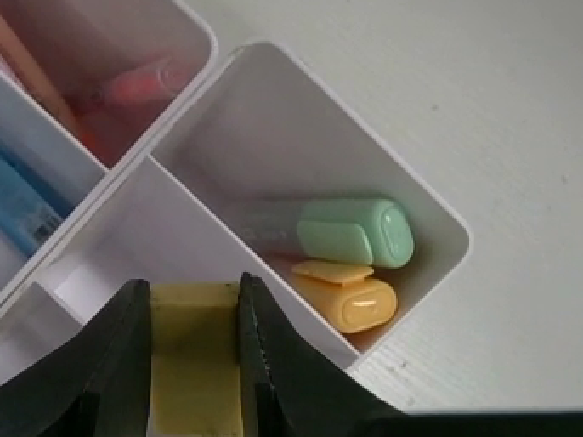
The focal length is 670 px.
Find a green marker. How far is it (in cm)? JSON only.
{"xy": [337, 228], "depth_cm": 22.5}
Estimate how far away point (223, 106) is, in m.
0.24
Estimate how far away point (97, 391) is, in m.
0.09
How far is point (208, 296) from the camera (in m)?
0.14
